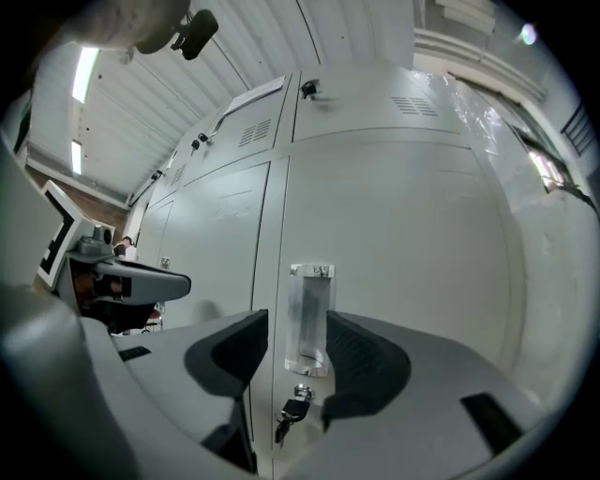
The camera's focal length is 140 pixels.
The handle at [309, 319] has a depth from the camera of 12 centimeters.
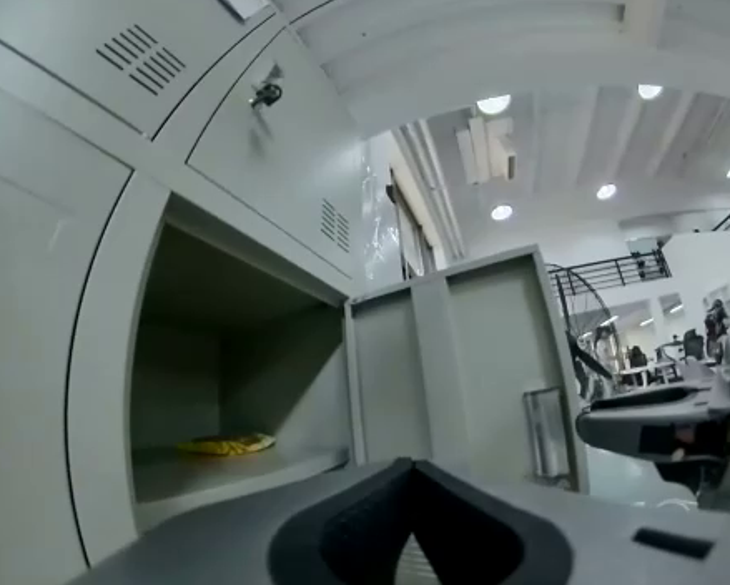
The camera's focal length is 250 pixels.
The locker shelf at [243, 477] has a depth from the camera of 19 centimeters.
